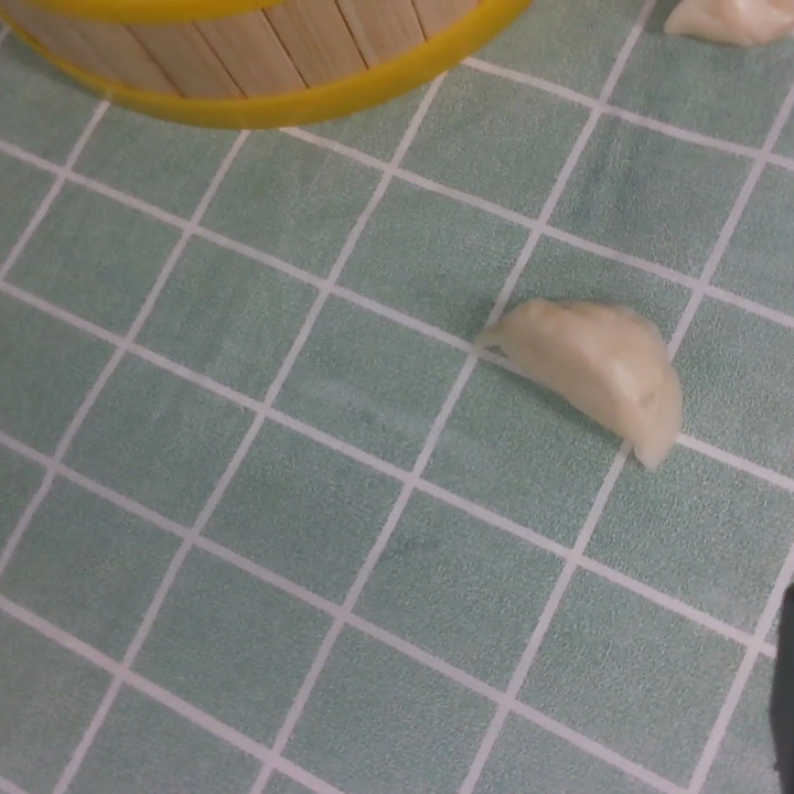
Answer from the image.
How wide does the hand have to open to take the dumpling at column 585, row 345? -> Approx. 2.8 centimetres.
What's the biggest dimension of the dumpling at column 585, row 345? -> Approx. 5.0 centimetres.
